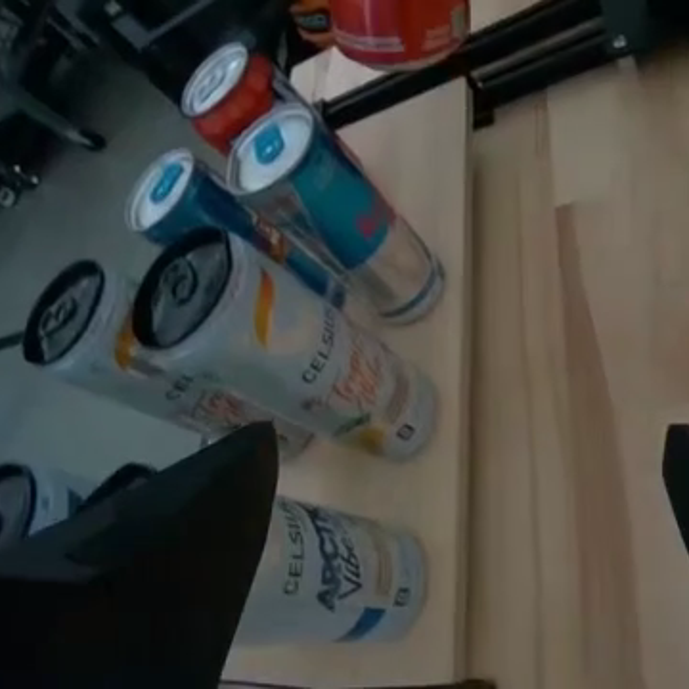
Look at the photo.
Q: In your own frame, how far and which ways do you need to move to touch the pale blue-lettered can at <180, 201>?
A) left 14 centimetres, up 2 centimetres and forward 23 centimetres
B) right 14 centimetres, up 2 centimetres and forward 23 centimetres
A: A) left 14 centimetres, up 2 centimetres and forward 23 centimetres
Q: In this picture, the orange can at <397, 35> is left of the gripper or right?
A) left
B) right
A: A) left
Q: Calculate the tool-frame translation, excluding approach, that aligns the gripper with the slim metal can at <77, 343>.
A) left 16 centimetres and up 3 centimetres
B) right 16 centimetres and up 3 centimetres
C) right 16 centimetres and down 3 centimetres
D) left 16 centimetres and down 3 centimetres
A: D) left 16 centimetres and down 3 centimetres
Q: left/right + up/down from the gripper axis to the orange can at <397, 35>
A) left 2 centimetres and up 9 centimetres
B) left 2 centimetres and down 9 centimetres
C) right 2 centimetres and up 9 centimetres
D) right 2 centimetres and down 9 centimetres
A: A) left 2 centimetres and up 9 centimetres
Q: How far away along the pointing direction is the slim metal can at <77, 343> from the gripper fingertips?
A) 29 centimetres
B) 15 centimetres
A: B) 15 centimetres
